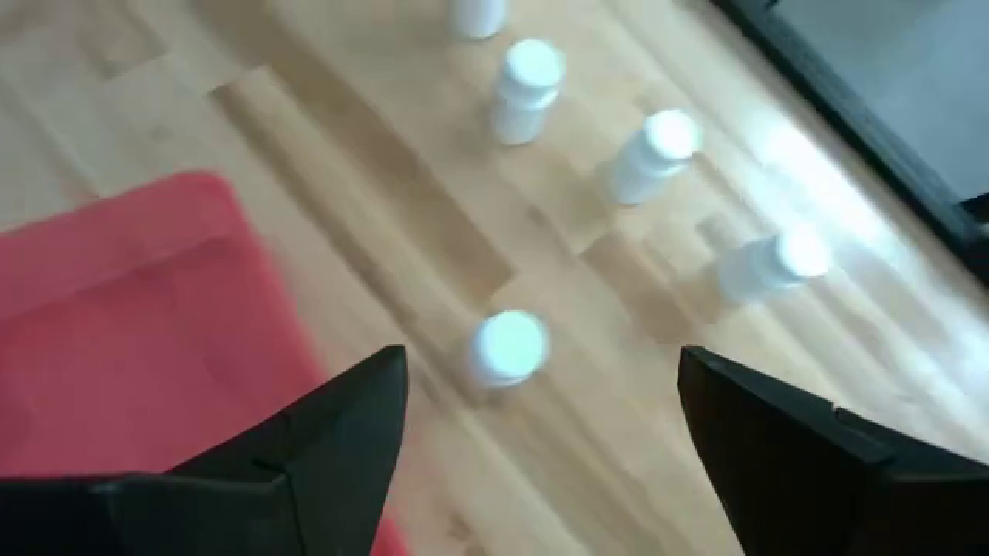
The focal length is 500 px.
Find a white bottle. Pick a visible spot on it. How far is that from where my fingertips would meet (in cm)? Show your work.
Where the fingertips would meet: at (551, 364), depth: about 10.9 cm
White bottle: at (660, 147), depth: about 32.3 cm
Forward = object depth - fingertip depth = 32.3 - 10.9 = 21.4 cm
Right of the fingertips: about 9.1 cm
Down from the fingertips: about -10.3 cm
Straight-line distance = sqrt(forward^2 + right^2 + down^2) = sqrt(21.4^2 + 9.1^2 + (-10.3)^2) = 25.4 cm
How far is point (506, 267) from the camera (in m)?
0.352
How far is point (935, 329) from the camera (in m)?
0.422
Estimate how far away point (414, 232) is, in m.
0.344
